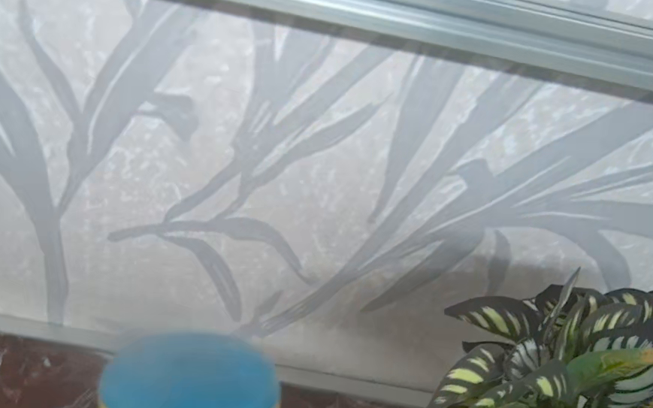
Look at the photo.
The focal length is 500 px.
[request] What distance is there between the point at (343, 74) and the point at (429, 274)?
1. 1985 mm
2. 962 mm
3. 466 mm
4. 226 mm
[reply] 4
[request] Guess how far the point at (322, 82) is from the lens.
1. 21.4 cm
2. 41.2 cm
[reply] 2
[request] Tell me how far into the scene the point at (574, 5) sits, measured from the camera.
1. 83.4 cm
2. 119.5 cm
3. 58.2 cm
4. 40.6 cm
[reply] 4
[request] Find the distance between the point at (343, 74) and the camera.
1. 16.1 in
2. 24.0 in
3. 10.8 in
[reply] 1
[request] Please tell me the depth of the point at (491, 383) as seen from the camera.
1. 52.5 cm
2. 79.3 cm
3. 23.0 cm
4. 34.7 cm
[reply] 4
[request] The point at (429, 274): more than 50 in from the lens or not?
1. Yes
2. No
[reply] 2
